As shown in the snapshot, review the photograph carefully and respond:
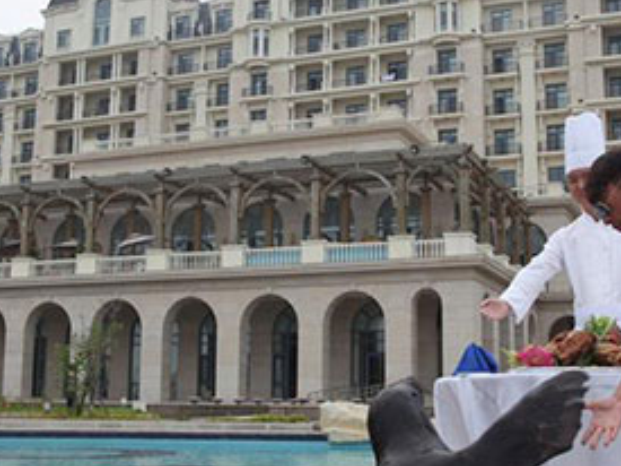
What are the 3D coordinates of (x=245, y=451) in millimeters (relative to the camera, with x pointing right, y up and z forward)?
(-1161, -3887, 16040)

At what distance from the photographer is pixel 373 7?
149 feet

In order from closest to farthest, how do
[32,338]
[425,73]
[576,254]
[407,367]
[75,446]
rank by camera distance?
1. [576,254]
2. [75,446]
3. [407,367]
4. [32,338]
5. [425,73]

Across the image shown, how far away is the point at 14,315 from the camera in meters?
31.7

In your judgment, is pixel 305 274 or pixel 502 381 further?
pixel 305 274

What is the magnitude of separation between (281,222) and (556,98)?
16.7 m

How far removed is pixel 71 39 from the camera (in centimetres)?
5206

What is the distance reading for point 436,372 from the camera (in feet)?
98.6

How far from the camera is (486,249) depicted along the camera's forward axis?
88.9 feet

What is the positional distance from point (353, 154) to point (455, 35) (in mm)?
17673

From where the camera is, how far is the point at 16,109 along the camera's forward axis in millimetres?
55308

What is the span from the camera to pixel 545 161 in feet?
138

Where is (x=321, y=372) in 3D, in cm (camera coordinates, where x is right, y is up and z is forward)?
(36, -428, 2766)

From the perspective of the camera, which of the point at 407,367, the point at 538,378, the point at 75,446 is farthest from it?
the point at 407,367

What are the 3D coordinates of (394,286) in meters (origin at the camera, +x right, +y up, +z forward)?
(2.51, -1.59, 26.76)

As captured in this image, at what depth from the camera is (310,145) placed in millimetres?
33271

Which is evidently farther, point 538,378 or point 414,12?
point 414,12

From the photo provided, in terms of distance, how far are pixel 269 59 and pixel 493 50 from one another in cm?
1149

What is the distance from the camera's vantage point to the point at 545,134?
42279 millimetres

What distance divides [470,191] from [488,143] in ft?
49.5

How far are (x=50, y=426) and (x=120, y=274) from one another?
12208 millimetres

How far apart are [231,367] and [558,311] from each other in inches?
559

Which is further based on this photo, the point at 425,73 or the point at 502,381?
the point at 425,73
